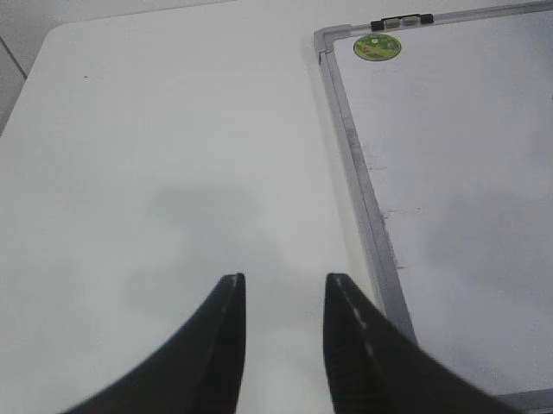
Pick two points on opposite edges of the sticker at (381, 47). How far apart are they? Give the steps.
Real size: about 5.9 cm
Opposite edges: (353, 47), (401, 47)
Apparent size = 401 - 353 = 48 px
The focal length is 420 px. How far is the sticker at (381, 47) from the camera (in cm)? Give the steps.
Distance = focal length * real size / apparent size = 420 * 5.9 / 48 = 51.6 cm
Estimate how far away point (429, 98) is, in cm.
47.5
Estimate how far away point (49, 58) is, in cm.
58.0
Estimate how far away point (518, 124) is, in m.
0.44
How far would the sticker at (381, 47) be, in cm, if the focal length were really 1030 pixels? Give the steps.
Distance = focal length * real size / apparent size = 1030 * 5.9 / 48 = 126.6 cm
